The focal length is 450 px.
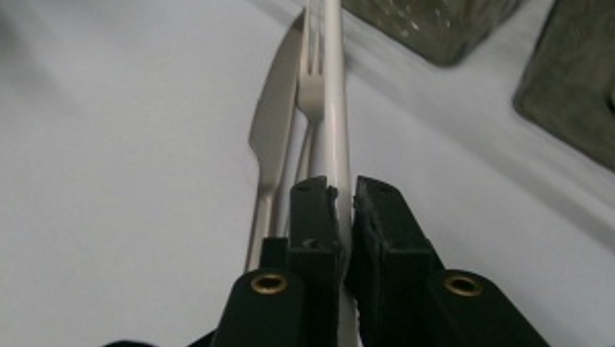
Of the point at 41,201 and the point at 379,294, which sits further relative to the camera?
the point at 41,201

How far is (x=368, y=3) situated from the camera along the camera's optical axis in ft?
0.78

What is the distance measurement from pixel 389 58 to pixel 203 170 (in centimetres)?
11.5

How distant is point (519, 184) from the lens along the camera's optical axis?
0.642 feet

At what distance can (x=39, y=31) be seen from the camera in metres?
0.29

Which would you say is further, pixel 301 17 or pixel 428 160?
pixel 301 17

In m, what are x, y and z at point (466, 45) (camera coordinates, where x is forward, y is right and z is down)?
(0.225, 0.080, -0.064)

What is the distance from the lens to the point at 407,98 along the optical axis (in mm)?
226

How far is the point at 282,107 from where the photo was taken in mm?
230

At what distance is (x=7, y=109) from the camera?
0.26 metres

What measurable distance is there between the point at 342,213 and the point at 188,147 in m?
0.15

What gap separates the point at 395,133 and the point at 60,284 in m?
0.17

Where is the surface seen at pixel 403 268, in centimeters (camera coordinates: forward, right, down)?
(7.2, 1.6, 1.5)

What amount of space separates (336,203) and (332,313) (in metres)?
0.03

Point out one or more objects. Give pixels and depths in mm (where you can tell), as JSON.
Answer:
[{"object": "stick", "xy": [334, 88]}, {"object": "steel fork", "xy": [309, 66], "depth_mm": 242}, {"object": "steel table knife", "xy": [272, 127], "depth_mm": 225}]

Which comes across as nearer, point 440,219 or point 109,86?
point 440,219

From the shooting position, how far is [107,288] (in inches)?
7.86

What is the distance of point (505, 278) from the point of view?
0.18 meters
